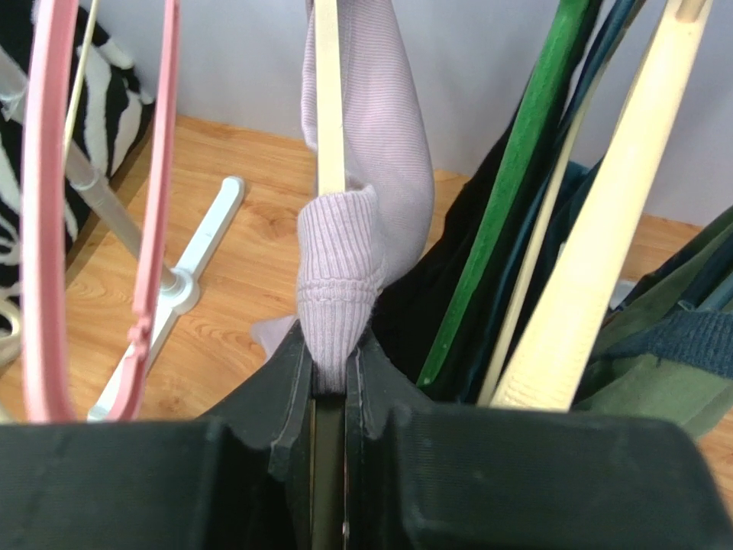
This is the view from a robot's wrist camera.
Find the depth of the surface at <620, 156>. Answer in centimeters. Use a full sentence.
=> Along the camera's viewing axis, the surface at <620, 156> is 12.6 centimeters out.
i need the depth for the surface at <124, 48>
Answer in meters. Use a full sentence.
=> The distance from the camera to the surface at <124, 48> is 0.700 meters.
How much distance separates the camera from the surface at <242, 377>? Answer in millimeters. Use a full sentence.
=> The estimated depth of the surface at <242, 377> from the camera is 586 millimeters.
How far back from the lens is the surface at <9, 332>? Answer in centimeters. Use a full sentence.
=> In camera coordinates, the surface at <9, 332> has a depth of 60.4 centimeters.
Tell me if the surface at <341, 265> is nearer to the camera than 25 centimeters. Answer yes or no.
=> Yes.
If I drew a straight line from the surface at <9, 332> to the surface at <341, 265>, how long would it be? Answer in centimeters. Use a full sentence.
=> The real-world distance between the surface at <9, 332> and the surface at <341, 265> is approximately 67.6 centimeters.
